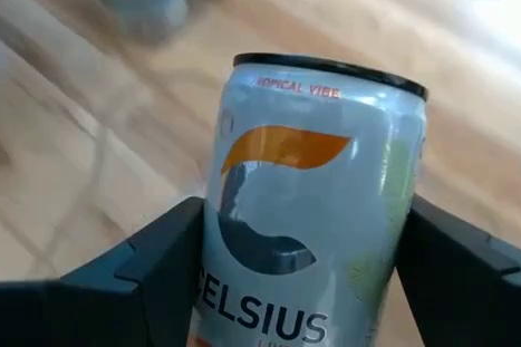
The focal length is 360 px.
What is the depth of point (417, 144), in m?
0.087
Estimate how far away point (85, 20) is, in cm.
30.7
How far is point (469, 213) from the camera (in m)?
0.239
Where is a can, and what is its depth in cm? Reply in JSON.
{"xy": [319, 138], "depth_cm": 7.8}
